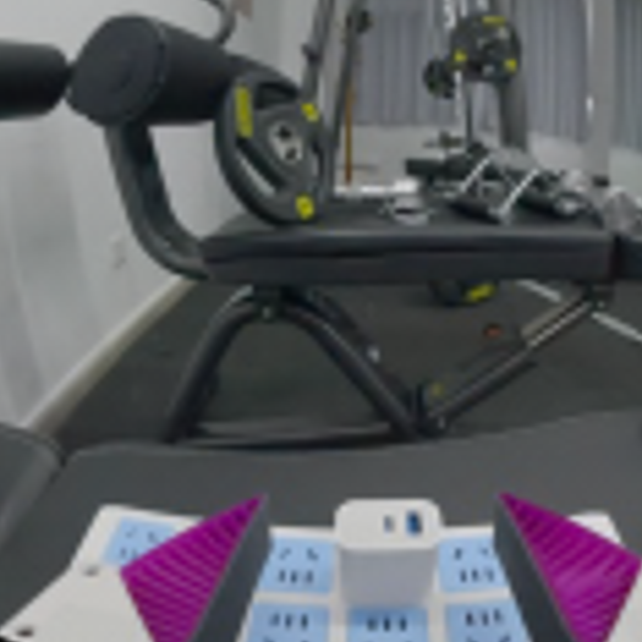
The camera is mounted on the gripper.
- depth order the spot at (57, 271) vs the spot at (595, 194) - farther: the spot at (57, 271)
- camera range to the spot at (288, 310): 2.8 feet
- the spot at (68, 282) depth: 4.2 feet
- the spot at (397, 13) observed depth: 11.8 feet
